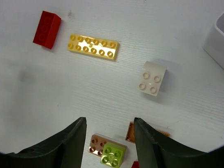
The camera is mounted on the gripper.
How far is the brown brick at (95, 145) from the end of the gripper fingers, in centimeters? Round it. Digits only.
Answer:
15
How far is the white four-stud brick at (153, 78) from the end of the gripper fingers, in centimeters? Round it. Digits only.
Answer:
11
